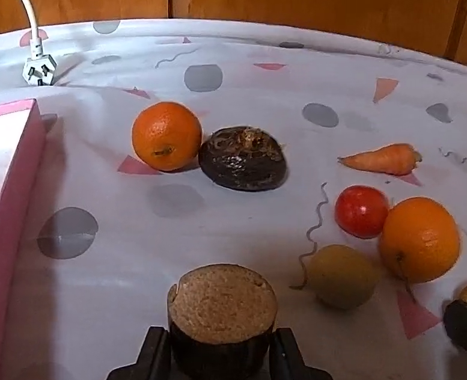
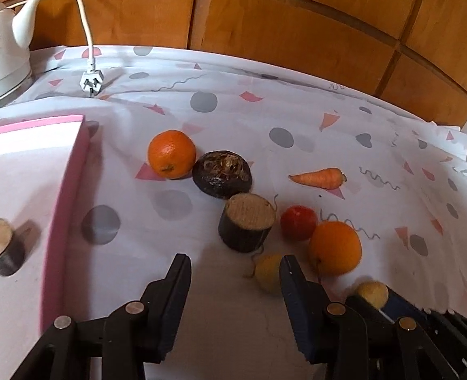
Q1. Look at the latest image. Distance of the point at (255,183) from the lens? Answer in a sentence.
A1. It's about 8.7 inches away.

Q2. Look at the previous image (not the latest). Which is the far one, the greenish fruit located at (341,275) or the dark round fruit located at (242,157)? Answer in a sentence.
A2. The dark round fruit lies farther out.

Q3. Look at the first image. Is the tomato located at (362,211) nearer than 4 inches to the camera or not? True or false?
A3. False

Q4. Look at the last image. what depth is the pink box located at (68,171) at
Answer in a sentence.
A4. I'd estimate 5.7 inches.

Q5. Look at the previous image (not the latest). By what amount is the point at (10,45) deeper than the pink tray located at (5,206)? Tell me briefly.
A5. 8.6 inches behind.

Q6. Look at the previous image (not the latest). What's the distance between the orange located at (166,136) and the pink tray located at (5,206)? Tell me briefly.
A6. 3.5 inches

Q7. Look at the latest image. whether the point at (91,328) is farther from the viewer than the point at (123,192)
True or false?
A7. False

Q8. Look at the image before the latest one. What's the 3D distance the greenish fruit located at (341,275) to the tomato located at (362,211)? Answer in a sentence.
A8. That's roughly 2.0 inches.

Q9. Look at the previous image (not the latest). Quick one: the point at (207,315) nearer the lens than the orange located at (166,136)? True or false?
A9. True

